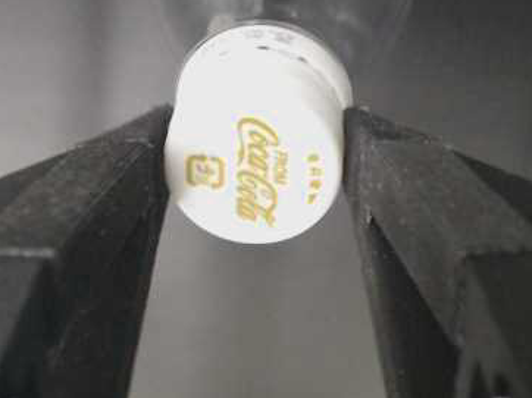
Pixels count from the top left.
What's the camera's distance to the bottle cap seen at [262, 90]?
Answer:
~0.172 meters
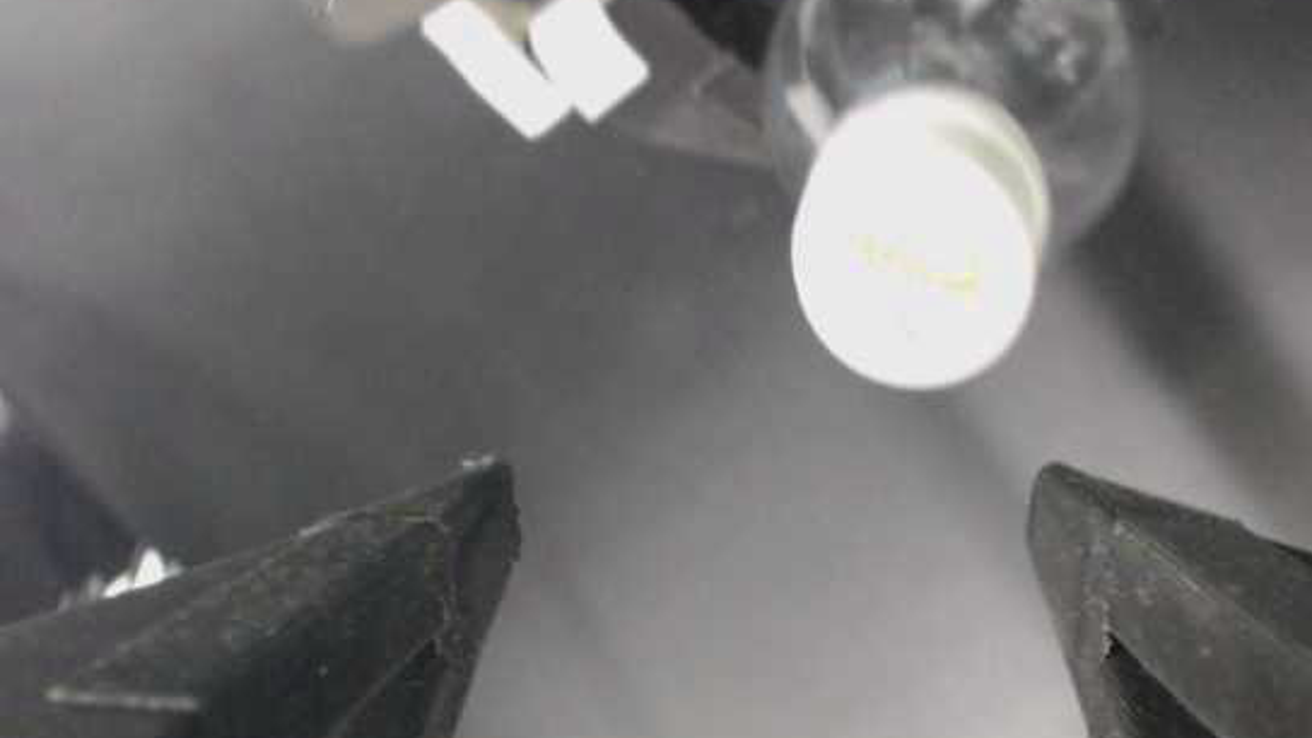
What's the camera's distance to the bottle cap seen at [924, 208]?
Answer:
~0.197 meters
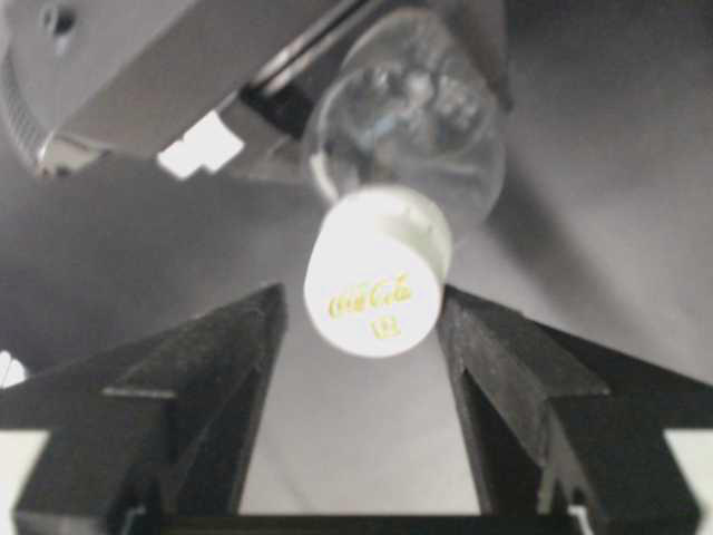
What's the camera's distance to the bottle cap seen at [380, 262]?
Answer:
~0.172 meters
